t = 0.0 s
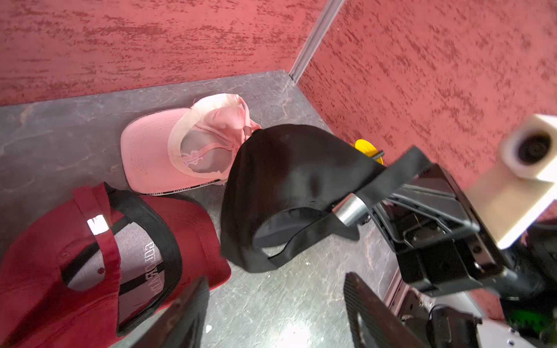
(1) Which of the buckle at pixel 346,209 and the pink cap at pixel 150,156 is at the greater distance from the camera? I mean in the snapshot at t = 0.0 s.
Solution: The pink cap.
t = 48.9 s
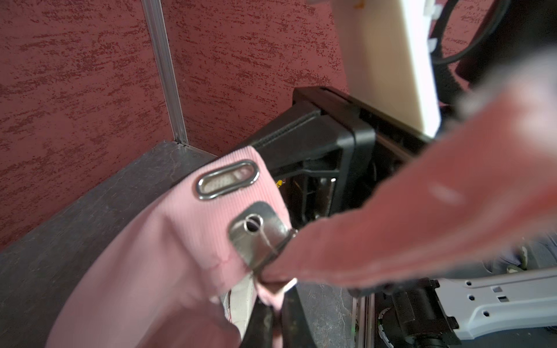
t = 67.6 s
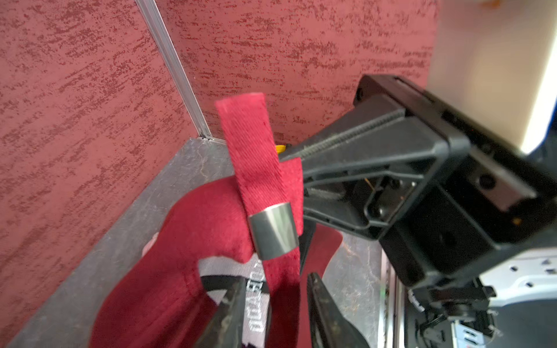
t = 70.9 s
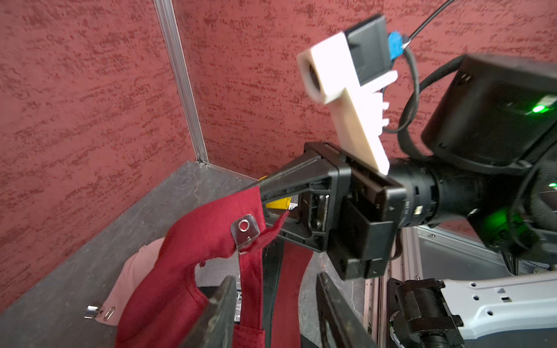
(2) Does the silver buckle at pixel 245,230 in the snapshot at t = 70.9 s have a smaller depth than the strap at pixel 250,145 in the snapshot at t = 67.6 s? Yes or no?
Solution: No.
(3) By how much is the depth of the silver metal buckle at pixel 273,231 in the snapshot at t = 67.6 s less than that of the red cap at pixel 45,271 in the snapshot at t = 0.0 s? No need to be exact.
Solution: 5 in.
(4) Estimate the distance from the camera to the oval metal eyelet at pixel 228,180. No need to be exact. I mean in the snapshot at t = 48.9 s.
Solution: 3 in.
